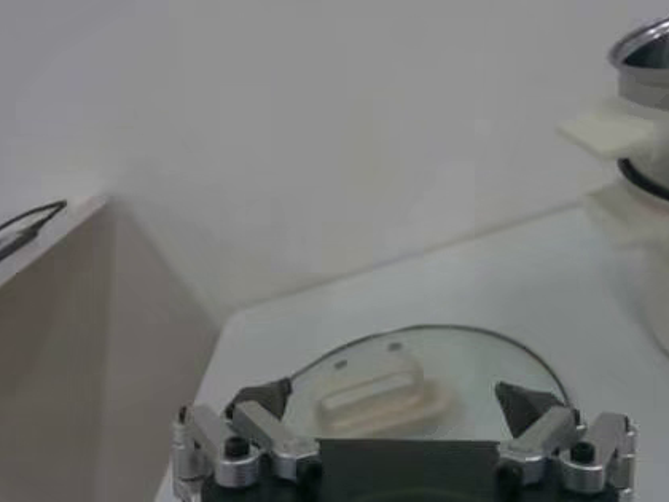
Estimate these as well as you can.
Depth comparison between the cover near column 477, row 368 and the surface at column 657, row 190: which is farther? -> the cover near column 477, row 368
Is the surface at column 97, row 427 nearer to the point the photo was taken from than the surface at column 386, row 21? -> no
Camera-to-surface at column 354, row 258 range? -> 67.7 cm
In terms of distance from the camera, does the surface at column 614, row 136 exceed the surface at column 120, row 136? -> no
The surface at column 371, row 488 is how far from the camera? -> 14.1 cm
Find the distance between the cover near column 477, row 368 and the surface at column 354, row 258. -> 27.2 cm
